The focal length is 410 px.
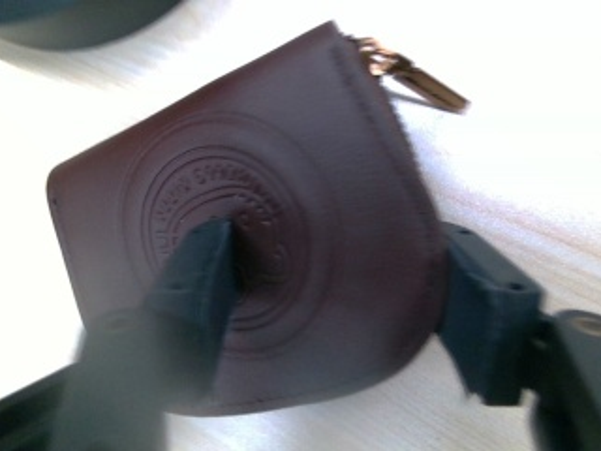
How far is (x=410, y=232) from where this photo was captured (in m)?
0.098

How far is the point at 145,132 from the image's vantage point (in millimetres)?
108

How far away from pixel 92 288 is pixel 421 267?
0.091m

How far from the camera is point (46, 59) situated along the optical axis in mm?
138

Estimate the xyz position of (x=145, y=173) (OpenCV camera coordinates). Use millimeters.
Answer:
(-41, -14, 107)

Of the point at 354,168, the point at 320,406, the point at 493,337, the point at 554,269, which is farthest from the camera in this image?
the point at 320,406

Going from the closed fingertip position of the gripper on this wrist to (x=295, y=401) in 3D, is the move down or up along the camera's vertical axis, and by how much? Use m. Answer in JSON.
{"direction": "down", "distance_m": 0.041}

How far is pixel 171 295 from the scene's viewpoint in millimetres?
68

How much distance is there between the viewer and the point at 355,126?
0.096m

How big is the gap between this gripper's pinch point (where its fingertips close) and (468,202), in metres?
0.045

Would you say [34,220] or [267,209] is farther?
[34,220]

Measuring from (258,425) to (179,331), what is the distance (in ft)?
0.316

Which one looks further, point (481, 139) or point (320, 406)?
point (320, 406)

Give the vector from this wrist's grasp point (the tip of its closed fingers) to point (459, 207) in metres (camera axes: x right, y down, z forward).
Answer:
(0.040, -0.012, 0.007)

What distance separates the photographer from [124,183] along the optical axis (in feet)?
0.357

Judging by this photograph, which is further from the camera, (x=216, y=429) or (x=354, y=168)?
(x=216, y=429)

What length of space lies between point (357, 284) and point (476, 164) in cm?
5.0

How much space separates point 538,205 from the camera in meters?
0.116

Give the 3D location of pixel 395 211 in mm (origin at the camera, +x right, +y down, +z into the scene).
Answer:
(22, -3, 97)

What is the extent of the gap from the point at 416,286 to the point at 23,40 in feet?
0.458

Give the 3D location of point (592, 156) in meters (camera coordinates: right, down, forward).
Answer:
(0.079, -0.018, 0.111)

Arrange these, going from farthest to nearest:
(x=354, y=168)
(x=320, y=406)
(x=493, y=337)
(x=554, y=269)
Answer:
(x=320, y=406) → (x=554, y=269) → (x=354, y=168) → (x=493, y=337)

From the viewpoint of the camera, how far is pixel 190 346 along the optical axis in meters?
0.067

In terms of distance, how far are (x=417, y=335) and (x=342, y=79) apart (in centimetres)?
6.4

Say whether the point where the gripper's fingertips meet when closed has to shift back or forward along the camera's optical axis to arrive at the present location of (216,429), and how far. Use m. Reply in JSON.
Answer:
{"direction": "forward", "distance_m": 0.037}

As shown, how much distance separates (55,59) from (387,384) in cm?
15.6

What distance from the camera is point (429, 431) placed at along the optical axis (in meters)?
0.134
